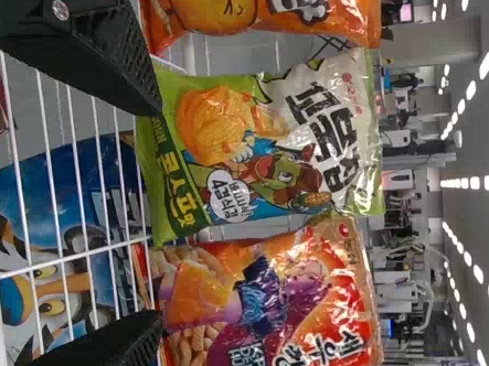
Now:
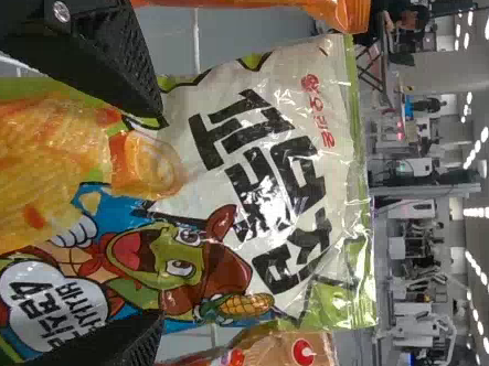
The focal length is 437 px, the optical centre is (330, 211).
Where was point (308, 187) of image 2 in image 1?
[349, 136]
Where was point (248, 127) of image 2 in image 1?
[317, 102]
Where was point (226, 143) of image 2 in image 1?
[307, 111]
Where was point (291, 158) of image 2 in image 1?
[340, 119]
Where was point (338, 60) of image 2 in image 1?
[361, 63]
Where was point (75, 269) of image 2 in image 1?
[238, 175]
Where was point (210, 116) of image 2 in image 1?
[296, 96]
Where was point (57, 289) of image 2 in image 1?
[229, 185]
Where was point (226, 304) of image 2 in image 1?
[308, 198]
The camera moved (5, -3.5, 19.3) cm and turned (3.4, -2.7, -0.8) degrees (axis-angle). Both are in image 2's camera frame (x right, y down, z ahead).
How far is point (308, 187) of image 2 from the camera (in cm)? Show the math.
In image 1: (349, 136)
Lens distortion: small
Without the rotation = (349, 136) rotated by (-3.4, 2.7, 0.8) degrees = (370, 163)
Parallax in x = 370 - 308 = 62 px
Pixels from centre = 370 - 330 = 40 px
Depth = (focal length * move right - pixels from centre * move ahead) / parallax = (437 * 5 - 40 * 19.3) / 62 = (2185 - 772) / 62 = 1413 / 62 = 22.8 cm
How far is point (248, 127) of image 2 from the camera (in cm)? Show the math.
In image 1: (317, 102)
Lens distortion: small
Without the rotation = (317, 102) rotated by (-3.4, 2.7, 0.8) degrees = (339, 129)
Parallax in x = 339 - 248 = 91 px
Pixels from centre = 339 - 330 = 9 px
Depth = (focal length * move right - pixels from centre * move ahead) / parallax = (437 * 5 - 9 * 19.3) / 91 = (2185 - 173.7) / 91 = 2011.3 / 91 = 22.1 cm
